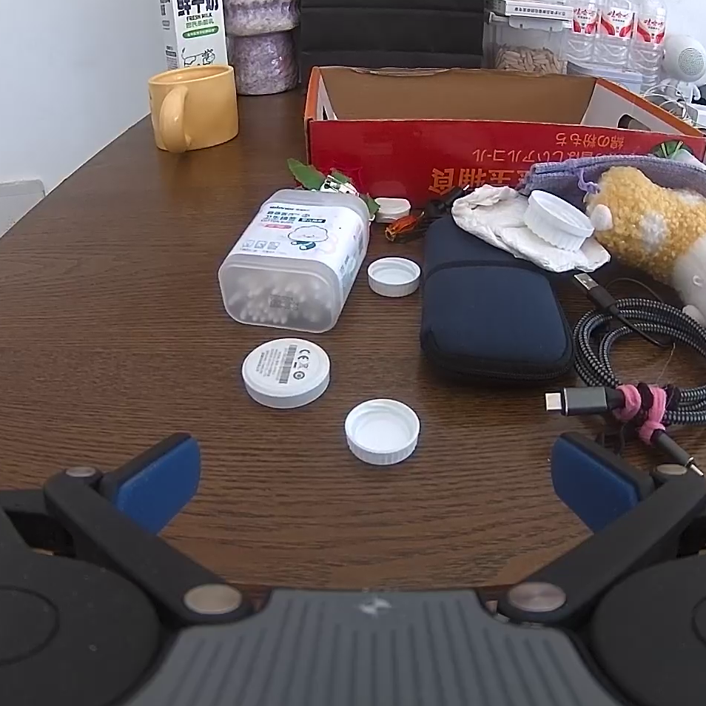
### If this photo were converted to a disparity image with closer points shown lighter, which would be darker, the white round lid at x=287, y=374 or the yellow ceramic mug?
The yellow ceramic mug.

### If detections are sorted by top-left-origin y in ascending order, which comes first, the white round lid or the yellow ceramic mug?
The yellow ceramic mug.

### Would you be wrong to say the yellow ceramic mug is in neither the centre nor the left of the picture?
Yes.

